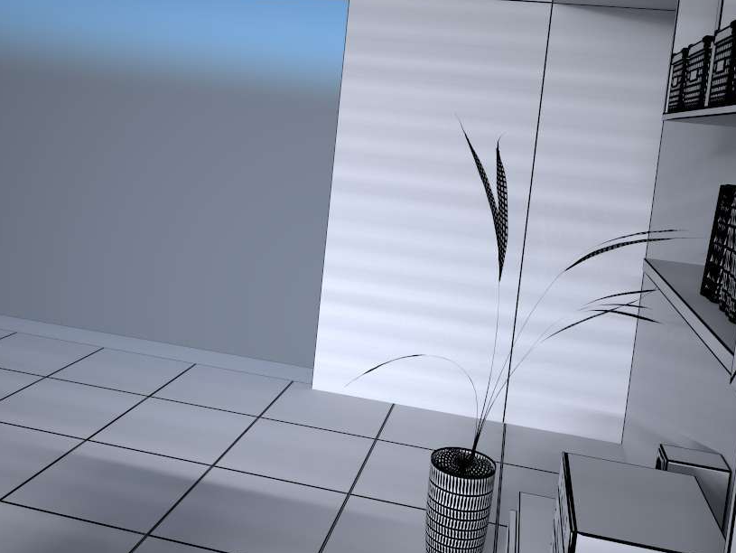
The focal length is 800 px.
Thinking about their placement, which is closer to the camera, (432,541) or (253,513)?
(432,541)

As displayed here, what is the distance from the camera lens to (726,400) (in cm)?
243

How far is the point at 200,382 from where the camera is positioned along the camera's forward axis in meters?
4.49

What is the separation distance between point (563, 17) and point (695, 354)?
1.94m

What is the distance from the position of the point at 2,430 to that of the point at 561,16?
3.32 metres

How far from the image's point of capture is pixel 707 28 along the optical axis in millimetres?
2197

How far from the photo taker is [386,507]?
11.0 feet

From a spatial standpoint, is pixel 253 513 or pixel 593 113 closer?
pixel 253 513

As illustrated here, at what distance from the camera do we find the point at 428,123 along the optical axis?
419 cm

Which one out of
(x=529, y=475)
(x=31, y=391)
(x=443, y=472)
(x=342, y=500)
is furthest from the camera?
(x=31, y=391)

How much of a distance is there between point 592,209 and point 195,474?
231 cm

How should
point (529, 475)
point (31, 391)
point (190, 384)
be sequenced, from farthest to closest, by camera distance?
point (190, 384), point (31, 391), point (529, 475)

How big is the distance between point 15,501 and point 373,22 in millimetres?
2799

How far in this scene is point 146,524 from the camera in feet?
9.86

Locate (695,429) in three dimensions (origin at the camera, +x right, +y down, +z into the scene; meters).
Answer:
(1.09, 0.50, 2.76)

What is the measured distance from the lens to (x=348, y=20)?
418 cm

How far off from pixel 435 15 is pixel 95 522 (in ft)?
9.35

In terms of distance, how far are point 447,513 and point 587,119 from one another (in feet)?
7.31

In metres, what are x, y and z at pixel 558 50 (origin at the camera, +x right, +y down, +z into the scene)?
(0.98, -1.16, 4.00)

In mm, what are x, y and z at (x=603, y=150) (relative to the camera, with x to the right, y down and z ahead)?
(1201, -643, 4047)

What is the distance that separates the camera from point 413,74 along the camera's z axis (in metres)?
4.17

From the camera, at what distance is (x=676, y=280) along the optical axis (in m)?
2.03

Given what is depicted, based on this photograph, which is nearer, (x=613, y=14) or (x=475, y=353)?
(x=613, y=14)
